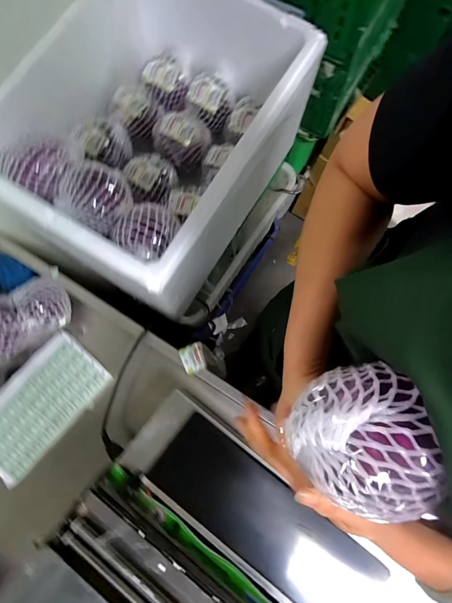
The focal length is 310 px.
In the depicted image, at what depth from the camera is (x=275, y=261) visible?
5.017 ft

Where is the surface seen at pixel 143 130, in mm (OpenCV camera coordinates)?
(-186, -371, 728)

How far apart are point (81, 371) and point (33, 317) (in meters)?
0.130

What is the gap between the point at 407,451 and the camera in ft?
0.589

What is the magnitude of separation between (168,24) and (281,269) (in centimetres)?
100.0

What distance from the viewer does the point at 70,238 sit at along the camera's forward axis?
483mm

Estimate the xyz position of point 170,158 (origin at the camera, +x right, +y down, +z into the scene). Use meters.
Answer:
(-0.123, -0.305, 0.712)

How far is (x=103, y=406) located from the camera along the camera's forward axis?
0.588 meters

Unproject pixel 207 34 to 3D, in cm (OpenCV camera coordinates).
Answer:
(-4.0, -54.3, 69.9)

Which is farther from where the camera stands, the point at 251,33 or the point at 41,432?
the point at 251,33

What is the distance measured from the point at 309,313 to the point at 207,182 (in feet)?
1.590

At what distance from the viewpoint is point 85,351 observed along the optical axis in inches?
23.30

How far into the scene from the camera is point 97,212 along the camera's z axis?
516 mm

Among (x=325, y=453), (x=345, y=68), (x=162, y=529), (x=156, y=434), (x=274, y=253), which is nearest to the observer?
(x=325, y=453)

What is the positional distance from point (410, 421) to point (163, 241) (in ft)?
1.427

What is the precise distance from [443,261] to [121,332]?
0.544 metres

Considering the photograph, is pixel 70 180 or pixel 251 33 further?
pixel 251 33

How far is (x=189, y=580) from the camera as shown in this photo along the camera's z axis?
37.3 centimetres

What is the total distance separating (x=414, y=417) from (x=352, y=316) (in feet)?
0.246

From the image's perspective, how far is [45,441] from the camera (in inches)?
21.66

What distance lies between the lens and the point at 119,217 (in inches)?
20.89

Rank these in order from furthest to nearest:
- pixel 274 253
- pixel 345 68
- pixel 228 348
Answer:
pixel 274 253 → pixel 228 348 → pixel 345 68
